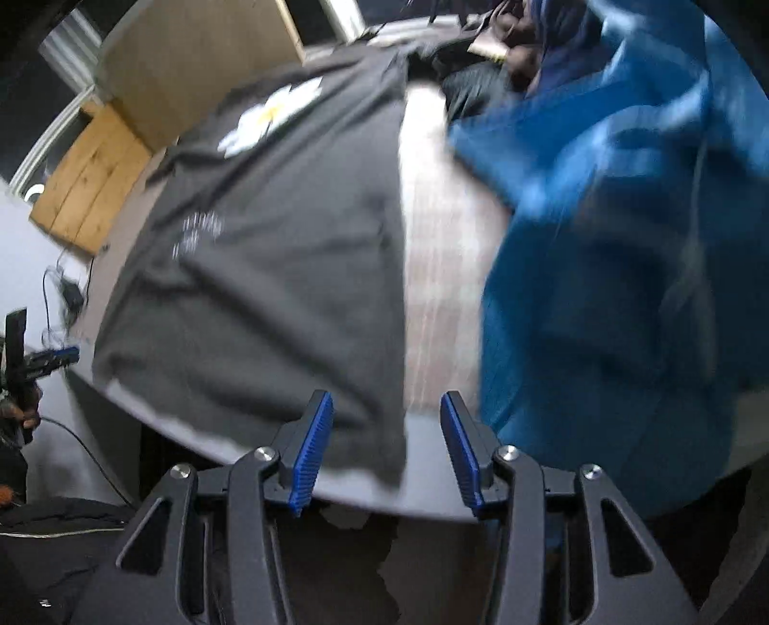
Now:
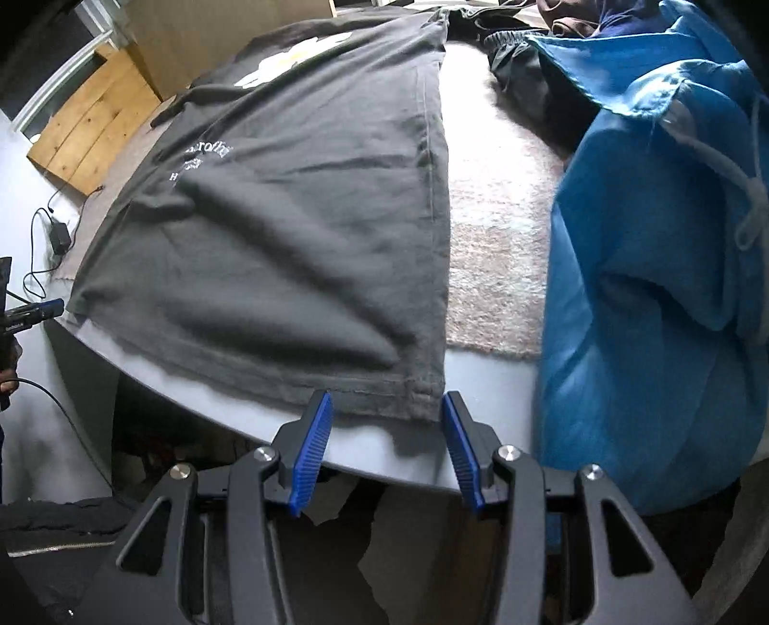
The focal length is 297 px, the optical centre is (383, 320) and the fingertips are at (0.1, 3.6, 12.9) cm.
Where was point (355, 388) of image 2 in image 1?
[340, 441]
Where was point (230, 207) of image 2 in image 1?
[228, 289]
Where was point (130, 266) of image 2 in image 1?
[147, 336]
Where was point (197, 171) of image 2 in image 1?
[197, 252]
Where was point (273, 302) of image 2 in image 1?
[271, 375]
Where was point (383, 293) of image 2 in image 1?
[354, 373]
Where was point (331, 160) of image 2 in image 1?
[309, 240]
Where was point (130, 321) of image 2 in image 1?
[153, 386]
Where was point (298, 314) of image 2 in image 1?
[291, 385]
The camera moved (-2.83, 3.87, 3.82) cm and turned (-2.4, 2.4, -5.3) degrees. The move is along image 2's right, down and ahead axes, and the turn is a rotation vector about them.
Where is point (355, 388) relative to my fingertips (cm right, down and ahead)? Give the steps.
Match in image 1: (340, 441)
Lens distortion: too large to triangulate
Estimated depth ≈ 14.0 cm
Right of the camera = (x − centre x) × depth / focal length = (355 − 383) × 14.0 / 297 = -1.3 cm
Down from the camera = (y − centre y) × depth / focal length = (388 − 320) × 14.0 / 297 = 3.2 cm
From the fingertips = (right, down, depth) − fingertips = (-1.3, 3.2, 14.0) − (0.1, 3.6, 12.9) = (-1.4, -0.4, 1.1) cm
Between the fingers? maybe
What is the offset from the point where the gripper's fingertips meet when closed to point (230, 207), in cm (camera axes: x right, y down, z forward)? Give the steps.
Match in image 1: (228, 289)
Lens distortion: too large to triangulate
Estimated depth ≈ 17.9 cm
Right of the camera ≈ -10.8 cm
Down from the camera ≈ -8.0 cm
From the fingertips = (right, down, depth) − fingertips = (-10.8, -8.0, 17.9) − (0.1, 3.6, 12.9) = (-10.9, -11.6, 5.0) cm
Between the fingers? no
